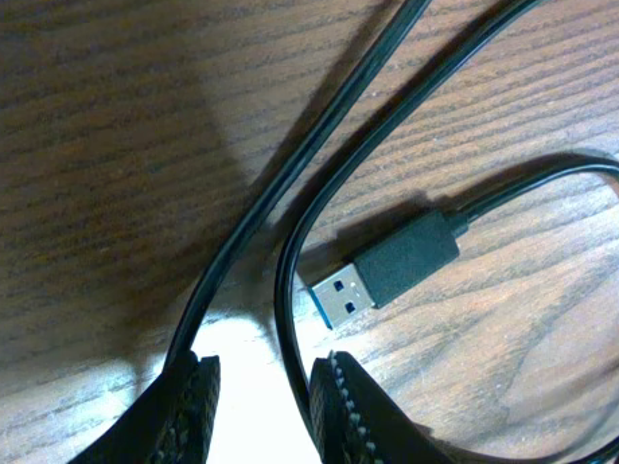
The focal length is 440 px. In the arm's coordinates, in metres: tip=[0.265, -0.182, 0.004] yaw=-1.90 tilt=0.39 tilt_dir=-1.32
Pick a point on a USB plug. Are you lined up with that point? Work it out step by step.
USB plug: at (390, 269)
Where the gripper would land: (241, 341)
Gap right in the image: about 0.037 m
Gap up in the image: about 0.018 m
Image right, in the arm's axes = (cos(yaw), sin(yaw)) = (cos(-1.90), sin(-1.90)) = (-0.323, -0.946)
Image up, in the arm's axes = (-sin(yaw), cos(yaw)) = (0.946, -0.323)
Move = gap right * image right + gap up * image up = 0.037 * (-0.323, -0.946) + 0.018 * (0.946, -0.323) = (0.005, -0.041) m
Goal = tip + move = (0.265, -0.182) + (0.005, -0.041) = (0.270, -0.223) m
Distance to move = sqrt(0.005^2 + (-0.041)^2) = 0.041 m
Lined up (within 0.02 m)? 0.041 >= 0.02, so no
